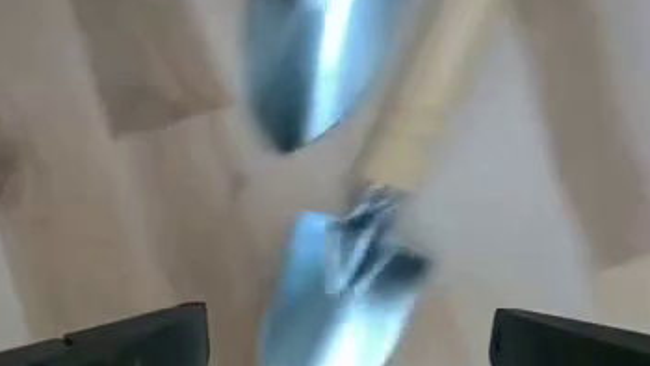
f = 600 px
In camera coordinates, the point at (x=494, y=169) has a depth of 20 centimetres.
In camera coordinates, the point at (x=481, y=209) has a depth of 20 centimetres.
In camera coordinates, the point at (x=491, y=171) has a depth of 20 centimetres.
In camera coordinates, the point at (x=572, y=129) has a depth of 20 centimetres.
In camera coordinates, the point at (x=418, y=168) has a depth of 19 centimetres.
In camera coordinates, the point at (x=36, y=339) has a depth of 19 centimetres.
